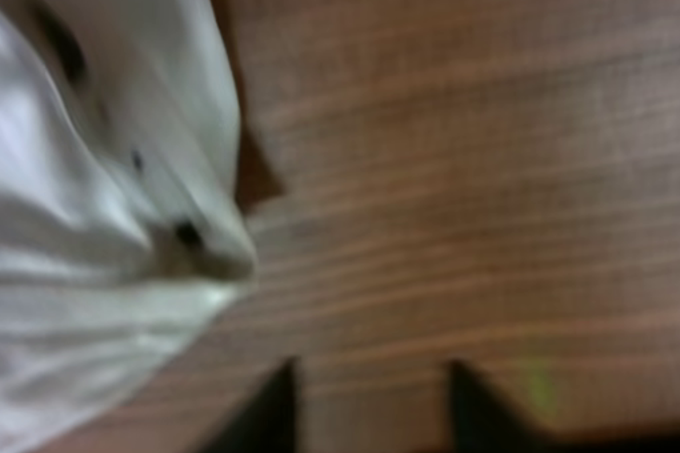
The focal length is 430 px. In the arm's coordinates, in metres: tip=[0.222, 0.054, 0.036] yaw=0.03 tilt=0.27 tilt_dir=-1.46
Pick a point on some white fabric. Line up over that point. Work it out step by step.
White fabric: at (98, 159)
Spot straight below the gripper: (379, 227)
Offset right in the image ≈ -0.077 m
Offset up in the image ≈ 0.024 m
Image right, in the arm's axes = (cos(yaw), sin(yaw)) = (cos(0.03), sin(0.03)) = (1.000, 0.030)
Image up, in the arm's axes = (-sin(yaw), cos(yaw)) = (-0.030, 1.000)
Move = offset right · image right + offset up · image up = -0.077 · (1.000, 0.030) + 0.024 · (-0.030, 1.000) = (-0.078, 0.022) m
Goal = tip + move = (0.222, 0.054) + (-0.078, 0.022) = (0.144, 0.076) m
Length of the move = √((-0.078)² + 0.022²) = 0.081 m
Lined up to begin with (within 0.02 m)? 0.081 ≥ 0.02, so no
